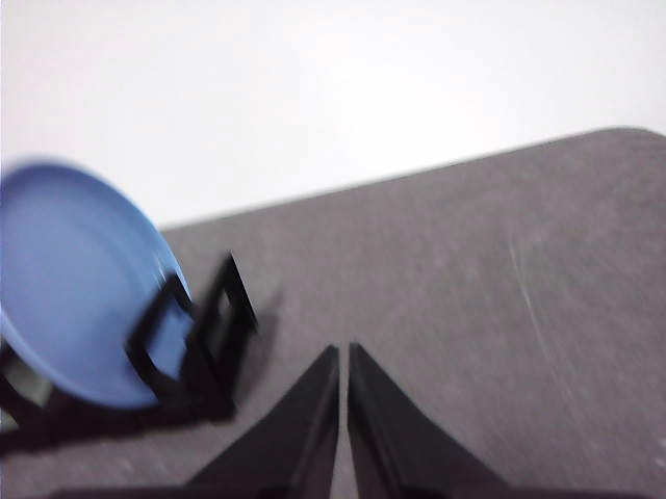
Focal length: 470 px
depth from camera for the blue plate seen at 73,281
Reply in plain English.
Around 36.7 centimeters.
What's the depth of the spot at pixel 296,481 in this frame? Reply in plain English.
6.9 centimeters or so.
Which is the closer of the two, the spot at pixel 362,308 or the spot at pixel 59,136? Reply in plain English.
Should be the spot at pixel 362,308.
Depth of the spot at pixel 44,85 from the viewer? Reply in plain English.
Its depth is about 66.3 centimeters.
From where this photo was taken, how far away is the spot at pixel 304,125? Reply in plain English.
The camera is 70.1 centimeters from the spot at pixel 304,125.
